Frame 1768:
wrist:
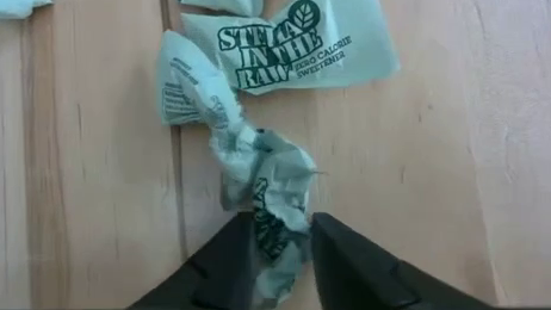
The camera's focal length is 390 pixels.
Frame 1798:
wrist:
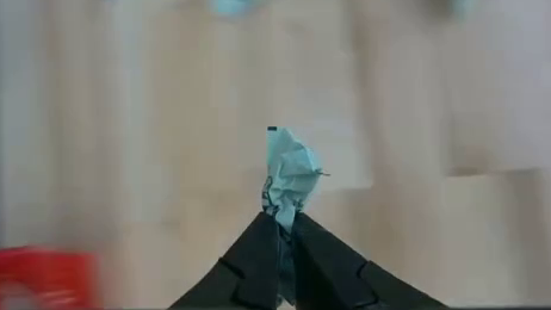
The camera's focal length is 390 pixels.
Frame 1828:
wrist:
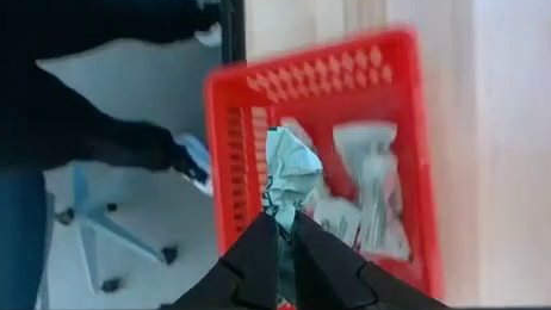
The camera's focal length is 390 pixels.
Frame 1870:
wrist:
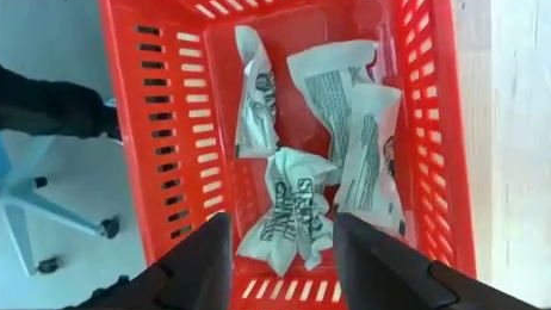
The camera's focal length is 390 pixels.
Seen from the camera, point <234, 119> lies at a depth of 7.4 inches.
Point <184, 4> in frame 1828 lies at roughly 43.0 inches from the camera.
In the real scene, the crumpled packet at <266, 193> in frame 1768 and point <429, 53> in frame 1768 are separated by 2.6 inches, point to point.
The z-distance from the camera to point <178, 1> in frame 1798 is 11.0 inches.
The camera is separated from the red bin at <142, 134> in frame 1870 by 5.8 inches.
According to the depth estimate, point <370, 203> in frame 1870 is 6.3 inches from the camera.
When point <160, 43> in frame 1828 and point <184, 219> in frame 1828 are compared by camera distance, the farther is point <184, 219> in frame 1828.
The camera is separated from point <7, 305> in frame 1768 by 4.0 inches.
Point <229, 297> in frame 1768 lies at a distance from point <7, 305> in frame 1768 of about 3.2 inches.
